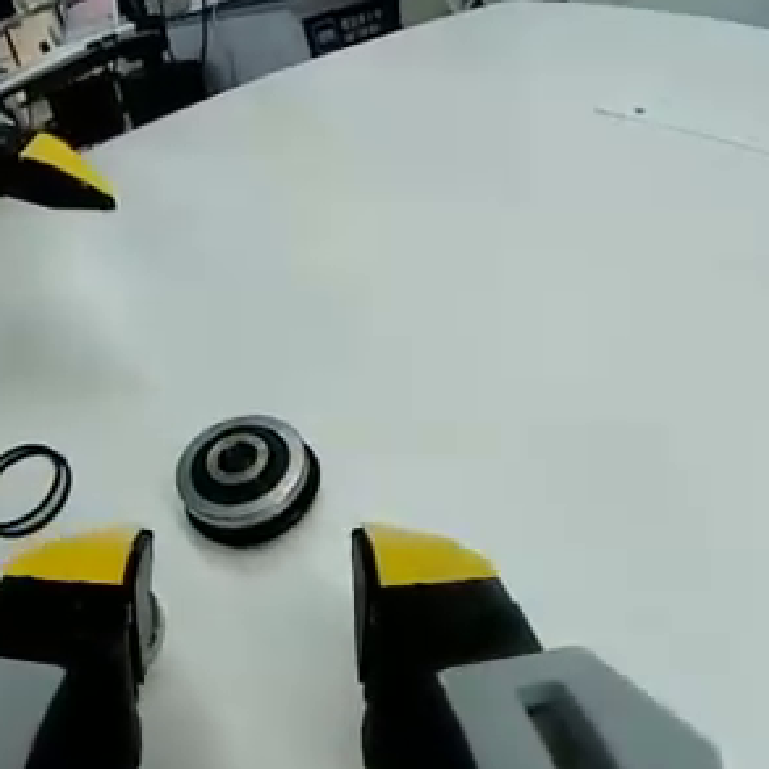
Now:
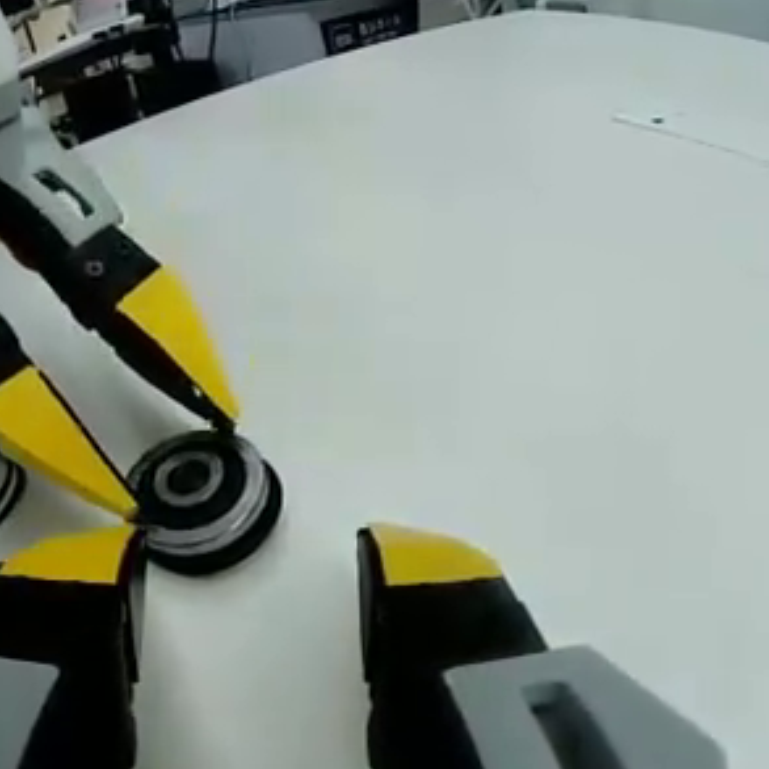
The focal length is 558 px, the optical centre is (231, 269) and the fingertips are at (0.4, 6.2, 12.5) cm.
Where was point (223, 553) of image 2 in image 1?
[265, 526]
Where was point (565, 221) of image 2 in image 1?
[556, 212]
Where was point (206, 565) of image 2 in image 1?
[248, 538]
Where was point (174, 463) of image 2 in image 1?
[224, 444]
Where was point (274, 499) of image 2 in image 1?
[312, 480]
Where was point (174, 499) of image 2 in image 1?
[223, 478]
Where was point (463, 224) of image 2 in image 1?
[459, 218]
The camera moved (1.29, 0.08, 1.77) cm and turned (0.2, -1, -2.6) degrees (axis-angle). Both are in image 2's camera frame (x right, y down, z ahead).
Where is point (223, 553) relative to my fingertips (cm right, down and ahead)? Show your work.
In image 1: (265, 526)
Lens distortion: too large to triangulate
Depth ≈ 13.0 cm
Right of the camera ≈ -0.2 cm
Down from the camera ≈ 7.3 cm
Offset = (right, down, depth) − fingertips = (-0.2, 7.3, 13.0) − (0.4, 6.2, 12.5) = (-0.6, 1.1, 0.5) cm
Between the fingers? maybe
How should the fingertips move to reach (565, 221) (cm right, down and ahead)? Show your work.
In image 1: (556, 212)
Lens distortion: too large to triangulate
Depth ≈ 24.3 cm
Right of the camera ≈ 16.7 cm
Down from the camera ≈ -2.4 cm
Offset = (right, down, depth) − fingertips = (16.7, -2.4, 24.3) − (0.4, 6.2, 12.5) = (16.3, -8.6, 11.8) cm
Between the fingers? no
